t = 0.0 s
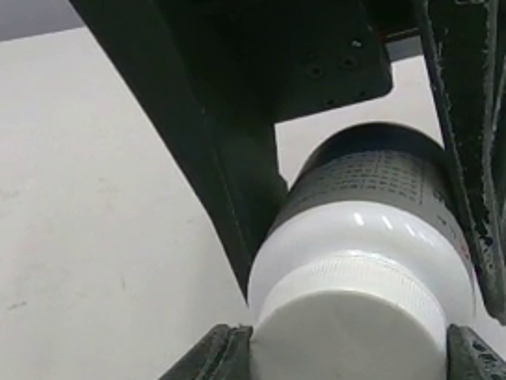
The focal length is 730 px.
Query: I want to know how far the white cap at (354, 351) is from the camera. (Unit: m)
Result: about 0.14 m
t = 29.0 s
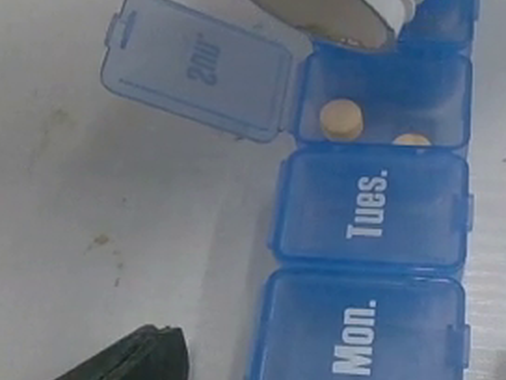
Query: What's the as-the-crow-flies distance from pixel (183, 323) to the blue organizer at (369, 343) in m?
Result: about 0.05 m
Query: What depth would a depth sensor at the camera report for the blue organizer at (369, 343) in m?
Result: about 0.13 m
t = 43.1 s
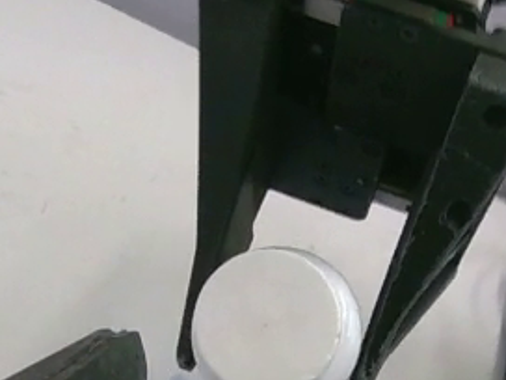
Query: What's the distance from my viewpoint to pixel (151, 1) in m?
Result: about 0.80 m
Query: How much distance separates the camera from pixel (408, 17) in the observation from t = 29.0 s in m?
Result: about 0.13 m
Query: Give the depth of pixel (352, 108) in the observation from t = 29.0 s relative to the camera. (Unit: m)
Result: about 0.18 m
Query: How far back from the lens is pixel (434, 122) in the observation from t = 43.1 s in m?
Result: about 0.22 m
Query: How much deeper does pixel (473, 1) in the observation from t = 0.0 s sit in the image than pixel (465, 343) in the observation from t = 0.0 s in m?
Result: about 0.03 m
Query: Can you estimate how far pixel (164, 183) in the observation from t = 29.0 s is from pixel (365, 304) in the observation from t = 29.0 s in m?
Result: about 0.07 m
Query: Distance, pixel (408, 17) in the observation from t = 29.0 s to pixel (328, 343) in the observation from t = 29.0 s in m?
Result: about 0.06 m
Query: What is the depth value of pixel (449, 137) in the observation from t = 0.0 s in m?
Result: about 0.16 m
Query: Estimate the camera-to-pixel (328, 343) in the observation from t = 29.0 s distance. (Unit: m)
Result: about 0.13 m
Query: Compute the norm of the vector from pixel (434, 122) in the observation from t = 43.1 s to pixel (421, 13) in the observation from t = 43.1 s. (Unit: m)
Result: about 0.04 m
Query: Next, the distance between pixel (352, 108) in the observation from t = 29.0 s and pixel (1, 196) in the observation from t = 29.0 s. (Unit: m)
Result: about 0.09 m
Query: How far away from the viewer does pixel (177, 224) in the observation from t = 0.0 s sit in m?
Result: about 0.48 m
